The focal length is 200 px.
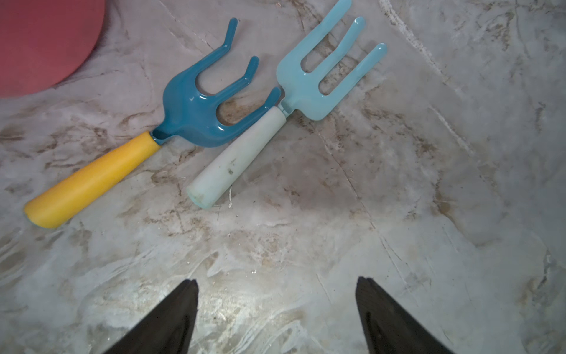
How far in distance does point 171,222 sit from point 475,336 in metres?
0.32

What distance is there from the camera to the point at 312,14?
200 mm

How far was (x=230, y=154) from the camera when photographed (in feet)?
0.54

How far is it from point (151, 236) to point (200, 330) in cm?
8.8

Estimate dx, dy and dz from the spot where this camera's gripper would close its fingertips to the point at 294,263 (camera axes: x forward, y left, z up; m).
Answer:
(0.092, -0.014, -0.026)

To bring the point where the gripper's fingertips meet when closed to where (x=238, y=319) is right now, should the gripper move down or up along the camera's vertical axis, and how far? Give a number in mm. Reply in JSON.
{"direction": "down", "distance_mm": 70}

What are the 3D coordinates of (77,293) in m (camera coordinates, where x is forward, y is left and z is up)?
(0.168, 0.170, -0.093)

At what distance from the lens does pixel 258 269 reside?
0.600 ft

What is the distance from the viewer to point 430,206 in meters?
0.20

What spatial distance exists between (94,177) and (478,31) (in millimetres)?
399

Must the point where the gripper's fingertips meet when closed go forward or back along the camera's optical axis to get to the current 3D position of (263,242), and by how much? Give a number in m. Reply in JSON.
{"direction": "forward", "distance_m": 0.090}

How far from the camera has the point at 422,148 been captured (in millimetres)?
205

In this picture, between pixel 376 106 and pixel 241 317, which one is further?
pixel 376 106

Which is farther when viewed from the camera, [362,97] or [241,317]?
[362,97]

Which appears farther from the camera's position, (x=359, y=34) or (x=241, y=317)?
(x=359, y=34)

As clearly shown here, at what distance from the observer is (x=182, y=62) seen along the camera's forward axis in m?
0.19

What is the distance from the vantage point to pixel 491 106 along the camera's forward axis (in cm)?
21.5

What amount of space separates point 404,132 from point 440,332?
190 millimetres

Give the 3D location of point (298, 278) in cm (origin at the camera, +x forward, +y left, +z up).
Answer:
(18.6, -1.9, -9.0)

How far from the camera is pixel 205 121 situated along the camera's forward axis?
17.6 cm

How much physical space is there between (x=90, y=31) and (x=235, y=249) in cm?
21.3

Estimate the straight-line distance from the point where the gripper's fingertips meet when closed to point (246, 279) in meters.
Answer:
0.10

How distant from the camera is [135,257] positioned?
17.4 centimetres

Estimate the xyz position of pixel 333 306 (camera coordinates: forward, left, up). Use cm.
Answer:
(18.8, -5.2, -11.6)

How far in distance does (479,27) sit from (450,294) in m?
0.27
